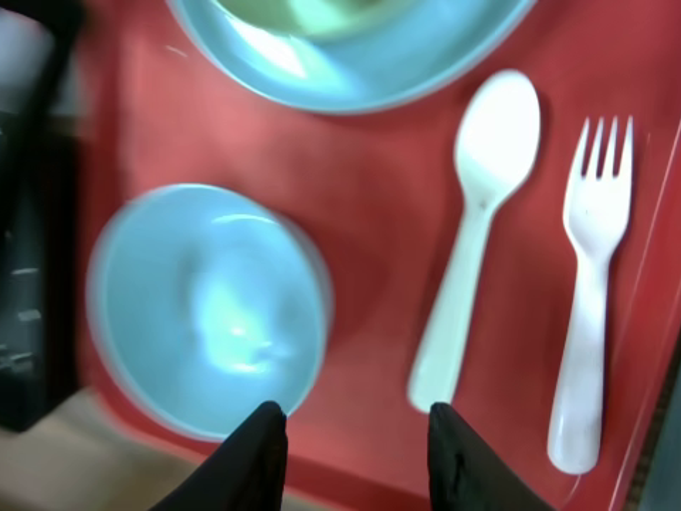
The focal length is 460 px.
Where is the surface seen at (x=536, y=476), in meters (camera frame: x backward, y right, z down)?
(-0.219, 0.095, 0.107)

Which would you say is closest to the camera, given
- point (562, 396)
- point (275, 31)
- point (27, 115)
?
point (275, 31)

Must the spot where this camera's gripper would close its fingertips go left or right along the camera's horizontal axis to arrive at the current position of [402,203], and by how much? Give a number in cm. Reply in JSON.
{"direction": "right", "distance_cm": 2.7}

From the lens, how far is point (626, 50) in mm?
181

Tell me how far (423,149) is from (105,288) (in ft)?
0.544

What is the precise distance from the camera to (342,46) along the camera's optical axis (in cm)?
21.2

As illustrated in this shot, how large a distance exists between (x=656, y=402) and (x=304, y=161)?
0.191 metres

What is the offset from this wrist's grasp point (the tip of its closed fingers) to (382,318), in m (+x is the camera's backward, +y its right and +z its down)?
(-0.137, 0.018, -0.003)

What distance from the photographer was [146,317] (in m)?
0.247

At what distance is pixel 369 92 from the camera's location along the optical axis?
206mm

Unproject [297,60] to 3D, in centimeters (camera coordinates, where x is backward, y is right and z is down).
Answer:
(-21.9, -2.0, -9.3)

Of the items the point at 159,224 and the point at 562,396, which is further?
the point at 159,224

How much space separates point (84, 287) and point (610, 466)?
289 millimetres

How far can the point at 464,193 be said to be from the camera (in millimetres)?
209

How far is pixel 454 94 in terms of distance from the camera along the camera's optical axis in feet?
0.670

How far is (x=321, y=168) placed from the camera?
229 millimetres

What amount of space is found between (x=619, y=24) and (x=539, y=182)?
0.069 m

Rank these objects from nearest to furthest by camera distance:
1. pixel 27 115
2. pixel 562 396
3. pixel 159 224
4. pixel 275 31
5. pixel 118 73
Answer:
pixel 275 31, pixel 562 396, pixel 159 224, pixel 118 73, pixel 27 115

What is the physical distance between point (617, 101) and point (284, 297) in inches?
7.00

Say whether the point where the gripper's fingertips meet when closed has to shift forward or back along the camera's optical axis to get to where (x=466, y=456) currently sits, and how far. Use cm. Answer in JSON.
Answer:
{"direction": "back", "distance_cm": 2.7}

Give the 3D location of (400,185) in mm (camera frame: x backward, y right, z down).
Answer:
(-218, 29, -33)

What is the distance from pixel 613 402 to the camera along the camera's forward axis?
19.9 centimetres

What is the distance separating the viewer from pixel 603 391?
0.663 ft

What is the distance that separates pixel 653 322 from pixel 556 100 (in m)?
0.102

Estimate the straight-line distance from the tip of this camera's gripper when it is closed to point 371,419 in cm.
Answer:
15.7

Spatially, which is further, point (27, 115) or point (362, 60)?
point (27, 115)
